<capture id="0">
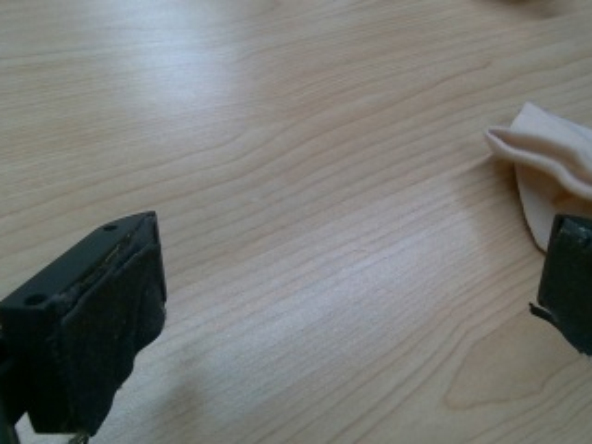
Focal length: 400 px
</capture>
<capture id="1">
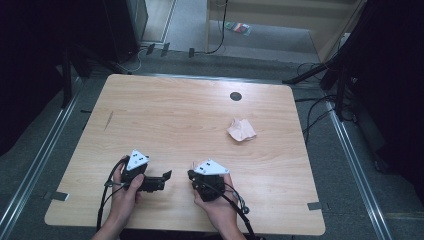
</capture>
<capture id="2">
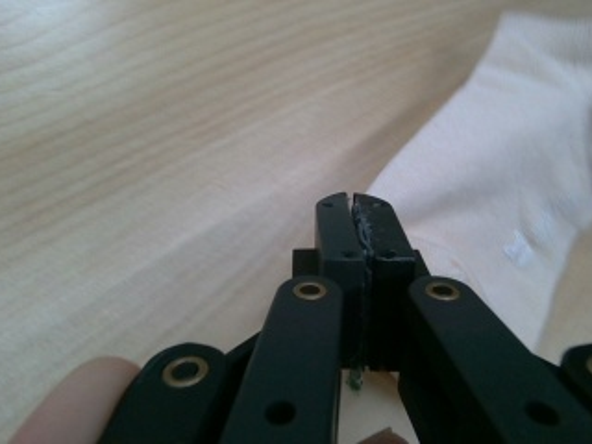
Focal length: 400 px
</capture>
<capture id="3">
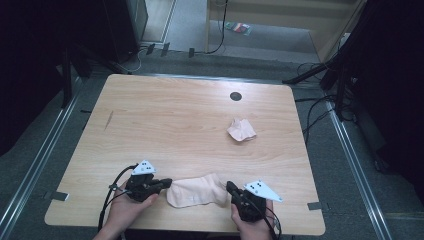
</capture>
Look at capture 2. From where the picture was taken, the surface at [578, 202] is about 0.16 m away.
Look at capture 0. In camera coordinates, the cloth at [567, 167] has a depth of 0.13 m.
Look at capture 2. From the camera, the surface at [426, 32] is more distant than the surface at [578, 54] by 0.03 m.
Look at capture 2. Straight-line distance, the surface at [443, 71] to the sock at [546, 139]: 0.06 m.
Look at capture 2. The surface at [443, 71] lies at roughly 0.18 m from the camera.
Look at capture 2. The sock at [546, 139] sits 0.14 m from the camera.
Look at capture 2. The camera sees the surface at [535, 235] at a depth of 0.14 m.
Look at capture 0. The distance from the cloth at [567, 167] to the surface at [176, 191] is 0.14 m.
